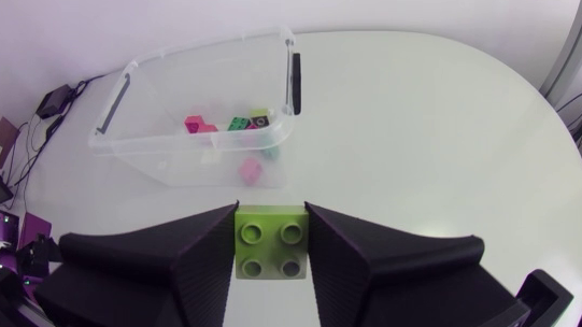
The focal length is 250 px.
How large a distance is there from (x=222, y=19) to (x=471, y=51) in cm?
68.2

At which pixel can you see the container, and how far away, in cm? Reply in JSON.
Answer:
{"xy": [211, 53], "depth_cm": 32.9}

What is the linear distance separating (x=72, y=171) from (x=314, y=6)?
0.778 meters

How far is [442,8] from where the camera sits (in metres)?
0.455

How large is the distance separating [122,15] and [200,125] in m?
0.475

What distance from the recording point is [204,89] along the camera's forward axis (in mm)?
393

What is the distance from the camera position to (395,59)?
1.582ft

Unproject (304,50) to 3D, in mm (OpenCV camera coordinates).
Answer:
(36, -267, 534)

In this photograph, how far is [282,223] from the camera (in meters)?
0.102

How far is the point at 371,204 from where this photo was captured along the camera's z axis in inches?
13.61

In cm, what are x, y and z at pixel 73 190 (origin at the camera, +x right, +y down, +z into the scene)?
(-54.8, 8.4, 43.8)

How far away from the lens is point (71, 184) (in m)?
0.449

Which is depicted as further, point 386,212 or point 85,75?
point 85,75

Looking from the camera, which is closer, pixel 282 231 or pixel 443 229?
pixel 282 231

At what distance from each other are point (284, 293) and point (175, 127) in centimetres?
38.2

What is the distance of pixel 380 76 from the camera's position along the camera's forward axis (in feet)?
1.517

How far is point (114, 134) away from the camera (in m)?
0.296

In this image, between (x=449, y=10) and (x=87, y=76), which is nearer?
(x=449, y=10)
